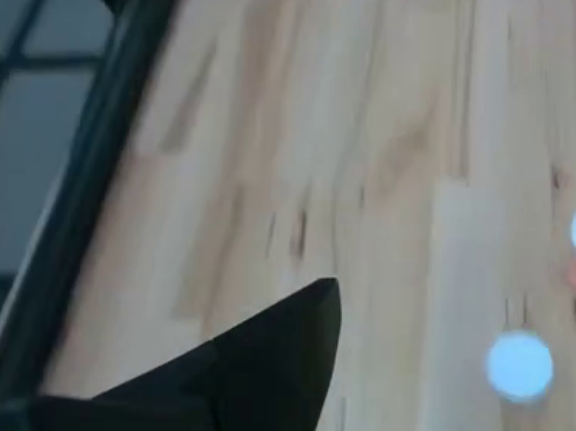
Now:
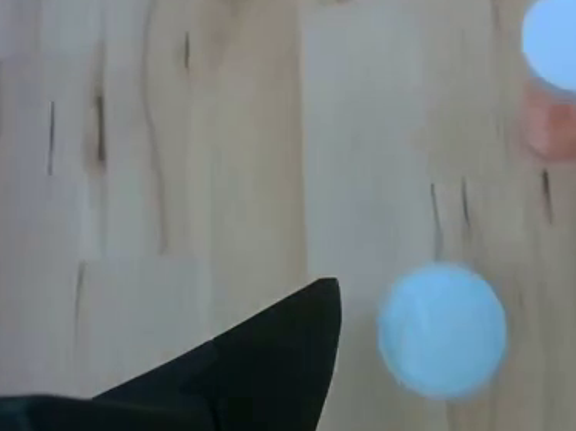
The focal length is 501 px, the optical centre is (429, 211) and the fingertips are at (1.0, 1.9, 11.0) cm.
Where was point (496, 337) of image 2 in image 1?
[547, 371]
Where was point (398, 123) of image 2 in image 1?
[489, 257]
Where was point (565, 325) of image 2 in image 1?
out of view
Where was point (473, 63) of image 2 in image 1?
[537, 228]
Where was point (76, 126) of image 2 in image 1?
[287, 229]
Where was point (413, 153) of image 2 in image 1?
[497, 276]
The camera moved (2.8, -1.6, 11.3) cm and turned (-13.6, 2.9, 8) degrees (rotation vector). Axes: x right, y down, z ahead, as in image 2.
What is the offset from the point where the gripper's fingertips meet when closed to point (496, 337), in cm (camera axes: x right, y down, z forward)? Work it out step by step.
In image 1: (547, 371)
Lens distortion: small
With the camera's turn undone = (547, 371) rotated by (13.6, -2.9, -8) degrees = (528, 231)
Parallax in y = 231 - 337 = -106 px
Pixels from centre = 231 - 211 = 20 px
Depth = (focal length × move down - pixels from centre × move ahead) / parallax = (501 × (-1.6) - 20 × 11.3) / (-106) = (-801.6 - 226) / (-106) = -1027.6 / (-106) = 9.7 cm
Right of the camera = (x - centre x) × depth / focal length = (496 - 429) × 9.7 / 501 = 1.3 cm
Down from the camera = (y - centre y) × depth / focal length = (337 - 211) × 9.7 / 501 = 2.4 cm
From the fingertips = (right, down, depth) - fingertips = (1.3, 2.4, 9.7) - (1.0, 1.9, 11.0) = (0.3, 0.5, -1.3) cm
Would the fingertips close on that exact spot? yes
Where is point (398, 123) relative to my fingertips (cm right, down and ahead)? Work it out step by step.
In image 1: (489, 257)
Lens distortion: small
With the camera's turn undone = (489, 257) rotated by (13.6, -2.9, -8) degrees = (461, 131)
Parallax in x = 461 - 398 = 63 px
Pixels from centre = 461 - 429 = 32 px
Depth = (focal length × move right - pixels from centre × move ahead) / parallax = (501 × 2.8 - 32 × 11.3) / 63 = (1402.8 - 361.6) / 63 = 1041.2 / 63 = 16.5 cm
Right of the camera = (x - centre x) × depth / focal length = (398 - 429) × 16.5 / 501 = -1.0 cm
Down from the camera = (y - centre y) × depth / focal length = (123 - 211) × 16.5 / 501 = -2.9 cm
From the fingertips = (right, down, depth) - fingertips = (-1.0, -2.9, 16.5) - (1.0, 1.9, 11.0) = (-2.0, -4.8, 5.5) cm
Would the fingertips close on that exact spot? no
